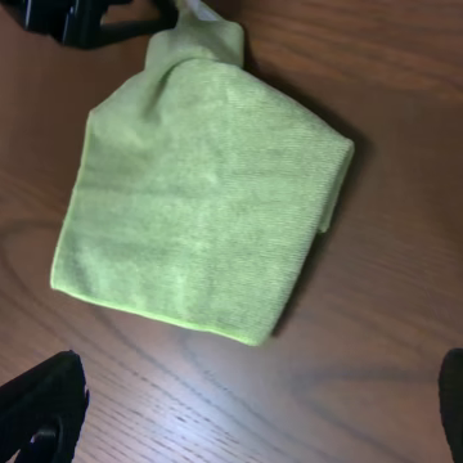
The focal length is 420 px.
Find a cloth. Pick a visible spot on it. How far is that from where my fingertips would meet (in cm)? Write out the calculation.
Where the fingertips would meet: pixel (255, 383), depth ≈ 9.5 cm
Cloth: pixel (212, 167), depth ≈ 31.8 cm
Forward = object depth − fingertip depth = 31.8 − 9.5 = 22.3 cm
Right of the fingertips ≈ -3.3 cm
Down from the fingertips ≈ -8.2 cm
Total distance = √(forward² + right² + down²) = √(22.3² + (-3.3)² + (-8.2)²) = 24.0 cm
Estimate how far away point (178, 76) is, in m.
0.326
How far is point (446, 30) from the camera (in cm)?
30.9
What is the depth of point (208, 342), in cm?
31.0
